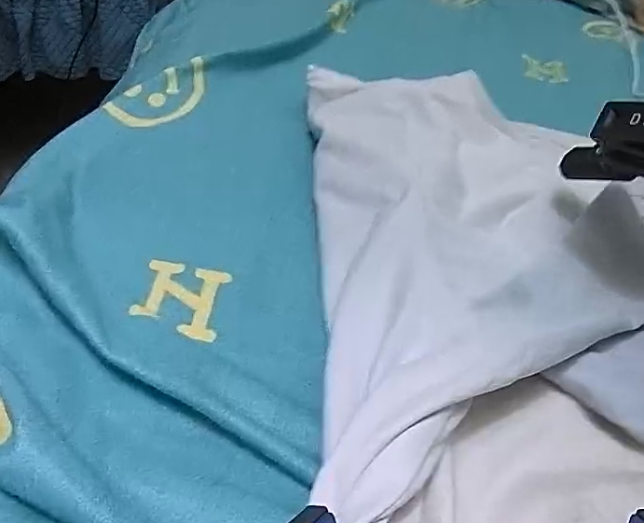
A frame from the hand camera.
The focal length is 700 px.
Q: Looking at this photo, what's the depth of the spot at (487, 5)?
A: 743 millimetres
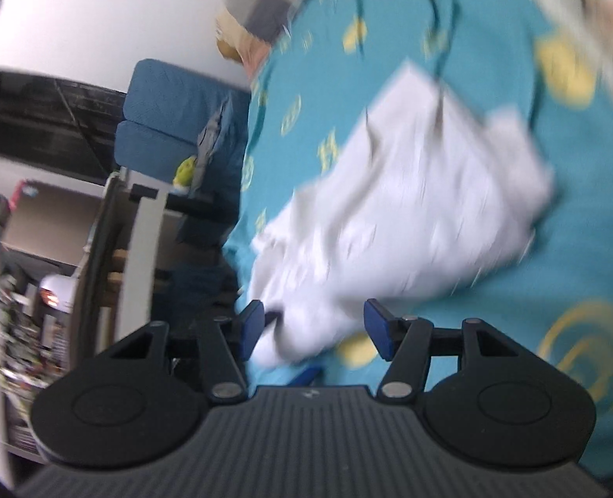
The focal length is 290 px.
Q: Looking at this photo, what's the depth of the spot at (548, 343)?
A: 125 millimetres
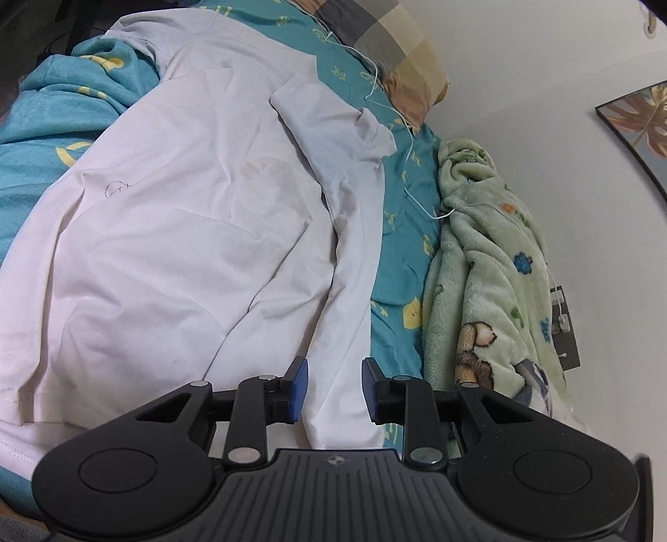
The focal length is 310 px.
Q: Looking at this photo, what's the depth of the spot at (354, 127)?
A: 455 millimetres
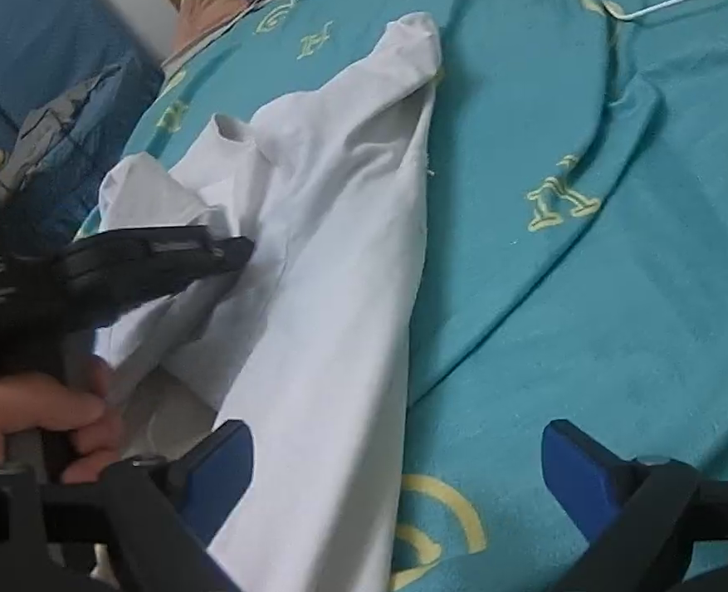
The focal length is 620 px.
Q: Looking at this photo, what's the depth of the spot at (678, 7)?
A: 348 millimetres
